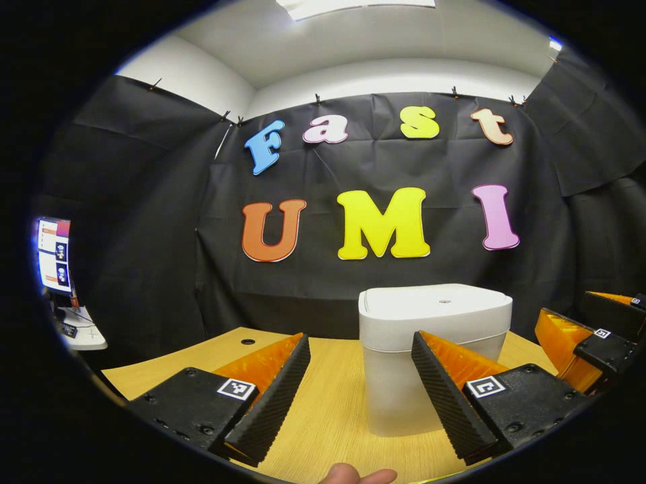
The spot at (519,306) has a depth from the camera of 530 millimeters.
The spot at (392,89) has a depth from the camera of 855 millimeters.
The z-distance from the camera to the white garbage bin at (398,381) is 191 millimeters.
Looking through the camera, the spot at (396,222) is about 747 millimeters away.
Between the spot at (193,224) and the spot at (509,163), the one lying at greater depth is the spot at (193,224).
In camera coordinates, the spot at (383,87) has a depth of 876 millimeters.
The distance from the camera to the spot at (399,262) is 728 millimeters.
